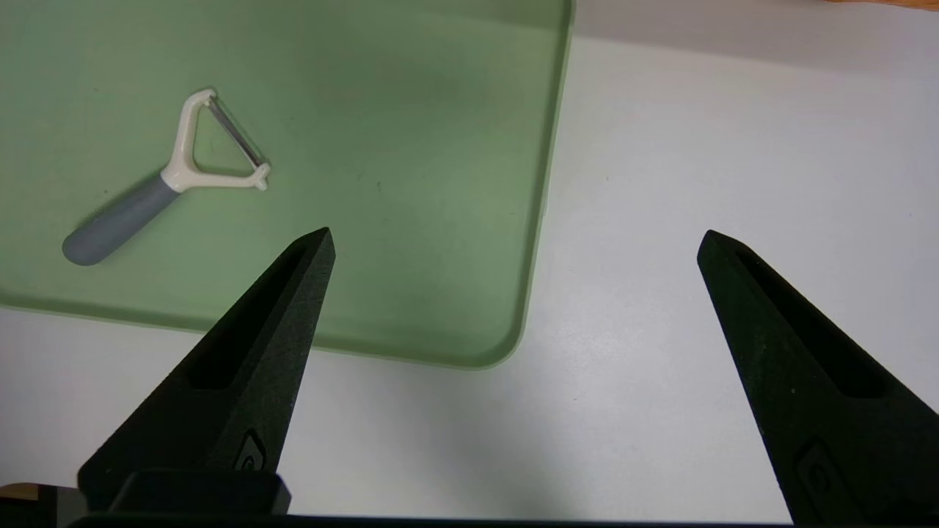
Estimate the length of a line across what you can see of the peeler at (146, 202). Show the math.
Actual span: about 13.7 cm
Endpoints: (69, 260), (240, 133)
Span in pixels = sqrt((240 - 69)^2 + (260 - 133)^2) = 213 px
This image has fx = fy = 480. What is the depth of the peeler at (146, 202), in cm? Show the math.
Depth = focal length * actual span / span in pixels = 480 * 13.7 / 213 = 30.9 cm
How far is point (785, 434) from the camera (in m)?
0.083
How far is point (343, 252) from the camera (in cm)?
32.4
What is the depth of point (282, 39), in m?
0.301
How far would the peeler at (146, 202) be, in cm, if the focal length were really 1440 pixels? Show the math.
Depth = focal length * actual span / span in pixels = 1440 * 13.7 / 213 = 92.6 cm
